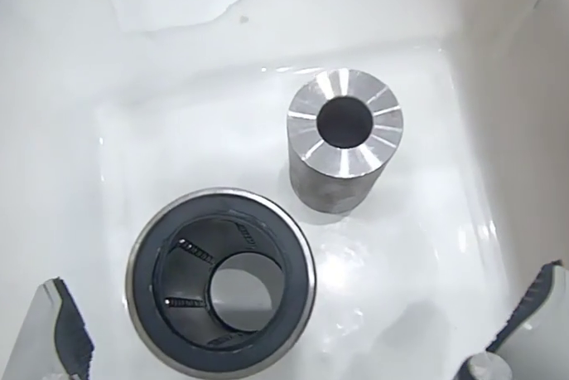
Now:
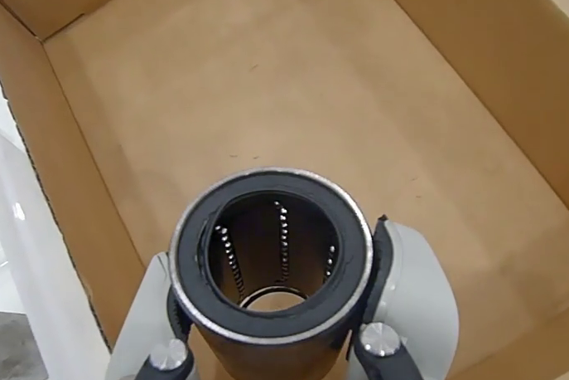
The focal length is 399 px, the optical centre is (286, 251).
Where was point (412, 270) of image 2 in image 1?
moved
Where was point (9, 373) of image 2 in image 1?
[367, 185]
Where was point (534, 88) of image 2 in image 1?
out of view
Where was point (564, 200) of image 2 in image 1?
out of view
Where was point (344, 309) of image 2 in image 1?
moved
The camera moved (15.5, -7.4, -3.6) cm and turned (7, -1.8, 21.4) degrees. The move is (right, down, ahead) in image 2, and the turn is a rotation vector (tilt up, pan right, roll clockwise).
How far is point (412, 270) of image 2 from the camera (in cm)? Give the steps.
In image 1: it moved, so can't triangulate
Estimated depth ≈ 10.1 cm
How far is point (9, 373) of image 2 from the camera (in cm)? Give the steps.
In image 1: (367, 185)
Lens distortion: small
Corrected for the turn = (367, 185) rotated by (-7, 1.8, -21.4) degrees = (358, 206)
Parallax in x = 358 - 9 = 349 px
Pixels from centre = 358 - 286 = 72 px
Depth = (focal length * move right - pixels from centre * move ahead) / parallax = (399 * 15.5 - 72 * (-3.6)) / 349 = (6184.5 - (-259.2)) / 349 = 6443.7 / 349 = 18.5 cm
